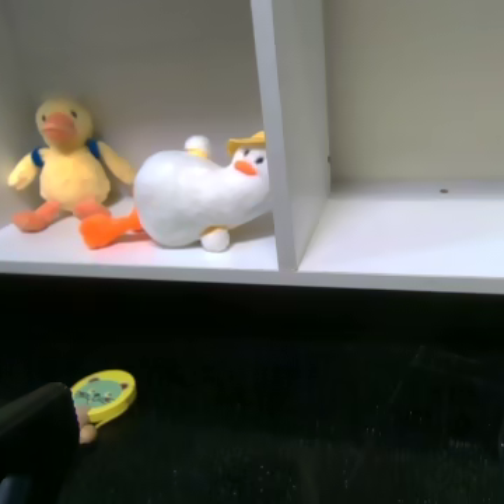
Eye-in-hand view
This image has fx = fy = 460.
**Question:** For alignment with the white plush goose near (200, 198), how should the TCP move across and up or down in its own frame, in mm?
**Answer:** It's 72 millimetres left and 46 millimetres down.

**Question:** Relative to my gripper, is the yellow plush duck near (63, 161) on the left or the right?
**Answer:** Left, that's it.

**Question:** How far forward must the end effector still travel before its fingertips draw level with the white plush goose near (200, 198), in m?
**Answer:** About 0.237 metres along the axis.

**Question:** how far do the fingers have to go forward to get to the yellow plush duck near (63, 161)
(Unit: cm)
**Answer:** About 34.8 centimetres along the axis.

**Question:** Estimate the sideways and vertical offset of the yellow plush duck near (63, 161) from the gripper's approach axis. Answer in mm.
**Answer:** It's 227 millimetres left and 53 millimetres down in the gripper's frame.

